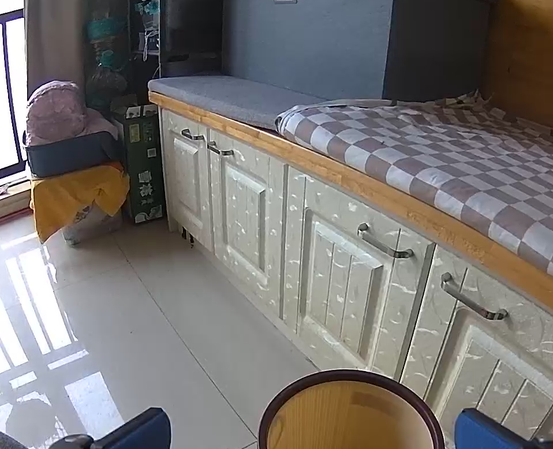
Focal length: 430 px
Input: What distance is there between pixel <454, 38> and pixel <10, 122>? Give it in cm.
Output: around 176.7 cm
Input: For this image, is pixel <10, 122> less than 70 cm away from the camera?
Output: no
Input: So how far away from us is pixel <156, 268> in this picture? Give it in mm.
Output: around 1321 mm
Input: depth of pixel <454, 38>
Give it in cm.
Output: around 87.1 cm
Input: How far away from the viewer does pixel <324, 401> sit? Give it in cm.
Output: around 60.2 cm
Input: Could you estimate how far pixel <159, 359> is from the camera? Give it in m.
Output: around 0.972 m
